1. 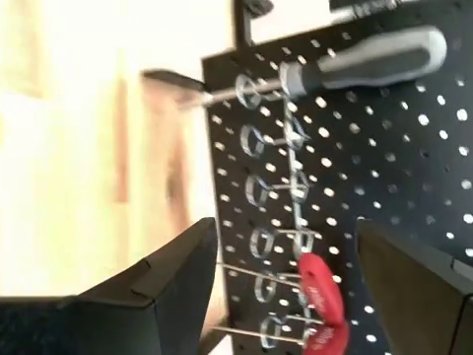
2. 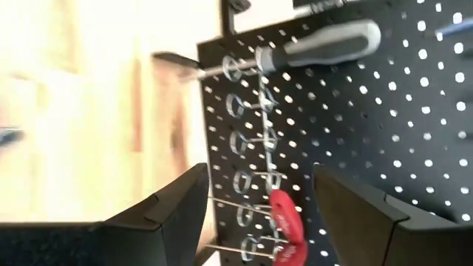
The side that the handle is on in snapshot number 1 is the right.
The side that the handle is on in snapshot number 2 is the right.
